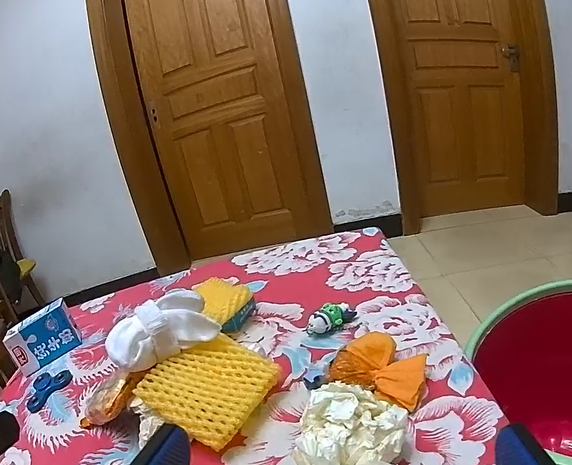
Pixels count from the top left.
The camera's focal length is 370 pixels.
Q: Is the gap between the camera and the small green toy at (330, 317) smaller than 21 cm? Yes or no?
A: no
Q: Let me know the depth of the crumpled cream paper ball at (352, 448). Give it in cm. Roughly is fine. Just the number.
A: 17
Q: Which is closer to where the photo was taken from, the spot at pixel (359, 85) or the spot at pixel (422, 214)?
A: spot at pixel (359, 85)
Q: please estimate depth for the spot at pixel (467, 157)
Give it in cm. Roughly is fine. Just the number.
A: 195
Q: Guess how far the spot at pixel (52, 213) is from the lens. Give it in cm. Roughly is fine. Just the number.
A: 191
Q: Tell me how far it is between the crumpled cream paper ball at (352, 448) and the small green toy at (330, 317). Give it in cm. Roughly is fine. Just the number.
A: 16
